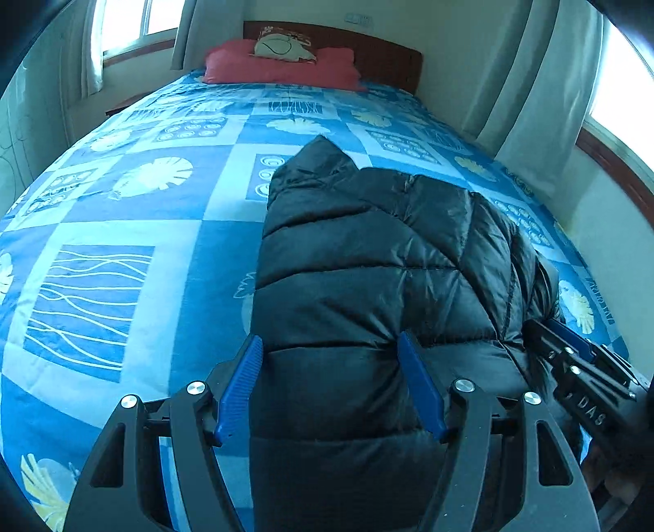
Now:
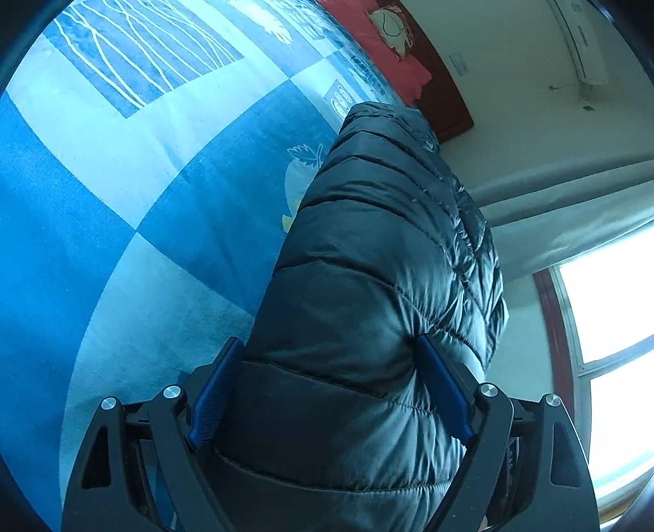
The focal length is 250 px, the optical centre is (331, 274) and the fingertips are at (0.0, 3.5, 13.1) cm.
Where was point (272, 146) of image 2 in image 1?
[218, 305]
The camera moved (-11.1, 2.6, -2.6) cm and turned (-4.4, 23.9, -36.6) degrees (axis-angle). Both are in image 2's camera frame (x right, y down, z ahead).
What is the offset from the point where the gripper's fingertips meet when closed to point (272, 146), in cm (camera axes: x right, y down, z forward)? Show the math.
In image 1: (218, 305)
Lens distortion: significant, but it mostly cancels in the depth
Without the rotation = (218, 305) rotated by (4.4, -23.9, 36.6) degrees = (71, 153)
Shift in x = 71 - 272 = -201 px
Pixels from centre = 71 - 331 = -260 px
Depth = (focal length × move right - pixels from centre × move ahead) / shift = (250 × (-11.1) - (-260) × (-2.6)) / (-201) = (-2775 - 676) / (-201) = -3451 / (-201) = 17.2 cm
Right of the camera ≈ -4.5 cm
Down from the camera ≈ -9.9 cm
From the fingertips = (right, down, depth) - fingertips = (-4.5, -9.9, 17.2) - (0.0, 3.5, 13.1) = (-4.5, -13.4, 4.1) cm
Would the fingertips close on that exact spot? no
